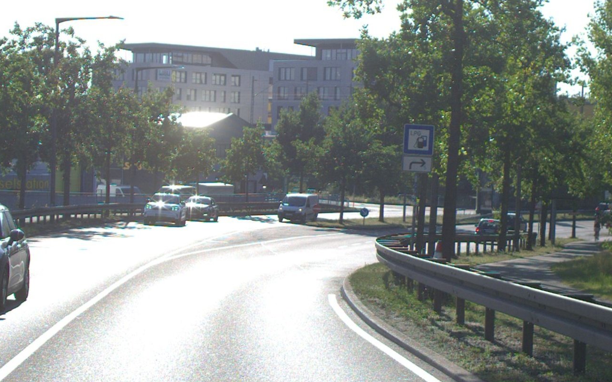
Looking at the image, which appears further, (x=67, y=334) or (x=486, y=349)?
(x=67, y=334)

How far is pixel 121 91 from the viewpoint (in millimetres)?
72972

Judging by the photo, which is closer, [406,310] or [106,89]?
[406,310]

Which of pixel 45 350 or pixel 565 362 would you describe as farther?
pixel 45 350

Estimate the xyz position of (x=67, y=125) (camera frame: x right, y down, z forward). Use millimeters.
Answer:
(-9751, -2657, 66367)

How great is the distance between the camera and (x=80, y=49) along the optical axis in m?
74.8

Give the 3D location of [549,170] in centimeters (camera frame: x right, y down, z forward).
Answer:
(1050, -87, 7057)

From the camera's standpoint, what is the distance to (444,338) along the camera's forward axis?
57.1ft

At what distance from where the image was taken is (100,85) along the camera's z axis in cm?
7294

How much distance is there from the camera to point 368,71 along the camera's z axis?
36.1 m

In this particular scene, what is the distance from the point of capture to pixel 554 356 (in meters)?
15.8

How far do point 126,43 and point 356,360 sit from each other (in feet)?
192

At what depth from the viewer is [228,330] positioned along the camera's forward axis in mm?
18954

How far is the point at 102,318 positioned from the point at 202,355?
4637 mm

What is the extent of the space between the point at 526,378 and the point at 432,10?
11463mm

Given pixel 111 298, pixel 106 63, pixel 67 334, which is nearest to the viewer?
pixel 67 334

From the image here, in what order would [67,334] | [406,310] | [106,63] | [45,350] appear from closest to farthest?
[45,350], [67,334], [406,310], [106,63]

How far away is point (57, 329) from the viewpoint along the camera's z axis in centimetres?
1846

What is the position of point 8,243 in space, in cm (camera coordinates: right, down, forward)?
(-402, 70, 2186)

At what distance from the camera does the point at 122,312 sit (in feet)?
69.9

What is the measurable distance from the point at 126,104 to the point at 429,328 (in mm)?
57227

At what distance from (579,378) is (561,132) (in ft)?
151

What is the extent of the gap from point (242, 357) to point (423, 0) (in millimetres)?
9479
